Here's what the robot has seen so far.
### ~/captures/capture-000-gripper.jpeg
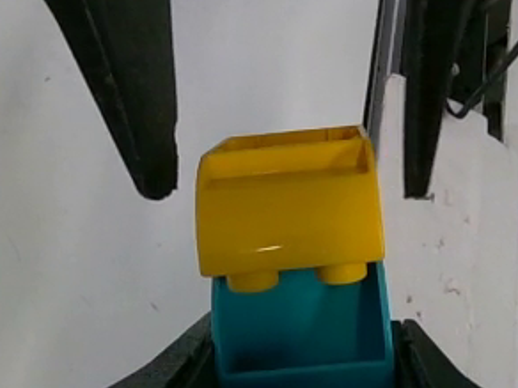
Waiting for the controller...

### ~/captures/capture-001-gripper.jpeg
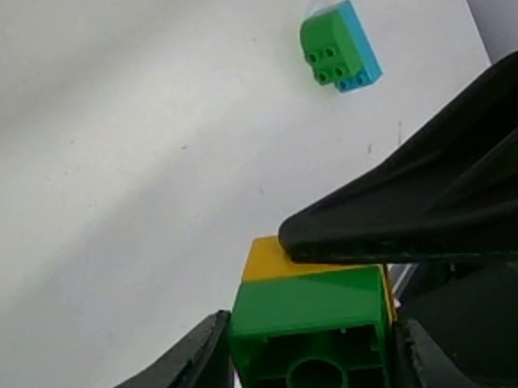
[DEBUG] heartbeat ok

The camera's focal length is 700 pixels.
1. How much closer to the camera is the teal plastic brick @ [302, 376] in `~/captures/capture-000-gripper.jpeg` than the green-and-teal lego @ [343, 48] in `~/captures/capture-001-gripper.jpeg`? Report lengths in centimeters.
38.9 centimeters
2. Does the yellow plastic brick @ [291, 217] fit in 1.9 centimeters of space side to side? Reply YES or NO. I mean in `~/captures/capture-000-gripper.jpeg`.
NO
